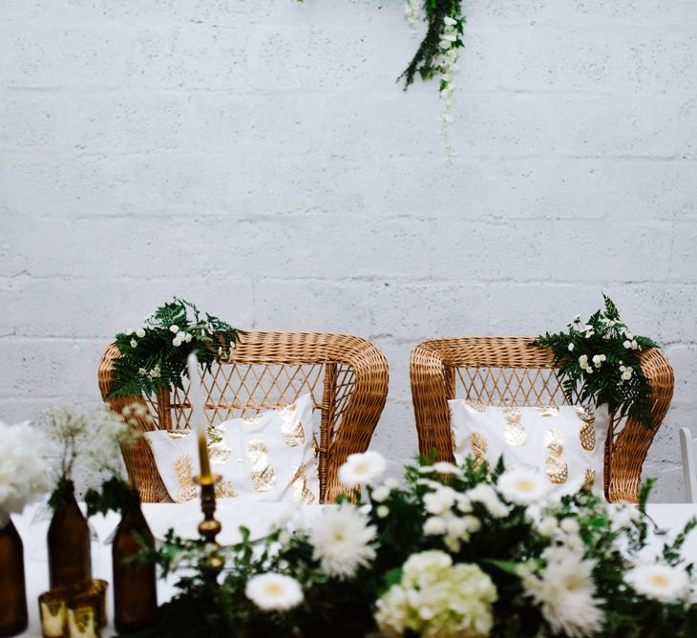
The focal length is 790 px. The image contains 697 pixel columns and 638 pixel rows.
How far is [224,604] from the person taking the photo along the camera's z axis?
0.79m

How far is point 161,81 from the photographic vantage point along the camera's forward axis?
84.7 inches

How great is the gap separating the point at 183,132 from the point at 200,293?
443 mm

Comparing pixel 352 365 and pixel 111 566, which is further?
pixel 352 365

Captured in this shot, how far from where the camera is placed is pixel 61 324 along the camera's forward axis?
222cm

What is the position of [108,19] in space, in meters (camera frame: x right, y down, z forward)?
(-0.65, -0.81, 2.14)

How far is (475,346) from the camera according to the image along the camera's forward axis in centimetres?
193

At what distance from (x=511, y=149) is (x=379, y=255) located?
0.46 m

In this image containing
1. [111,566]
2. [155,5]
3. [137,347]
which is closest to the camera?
[111,566]

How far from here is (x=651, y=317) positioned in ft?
7.35

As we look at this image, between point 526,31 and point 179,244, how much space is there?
1.11 m

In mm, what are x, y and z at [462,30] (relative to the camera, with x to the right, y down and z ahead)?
(304, -771, 2119)

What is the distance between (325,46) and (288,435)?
1068 millimetres

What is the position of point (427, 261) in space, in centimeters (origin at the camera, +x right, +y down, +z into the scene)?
(22, -16, 221)

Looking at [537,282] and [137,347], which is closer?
[137,347]

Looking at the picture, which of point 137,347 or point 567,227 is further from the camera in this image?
point 567,227

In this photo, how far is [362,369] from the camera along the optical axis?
1.75m

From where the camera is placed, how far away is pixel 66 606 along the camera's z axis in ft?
2.98

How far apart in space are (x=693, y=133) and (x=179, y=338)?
1.50 m

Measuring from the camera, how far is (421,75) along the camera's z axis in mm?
2150

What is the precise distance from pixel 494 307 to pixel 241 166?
803 millimetres

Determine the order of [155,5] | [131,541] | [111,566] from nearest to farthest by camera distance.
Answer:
[131,541]
[111,566]
[155,5]

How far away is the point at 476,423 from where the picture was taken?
1.74m
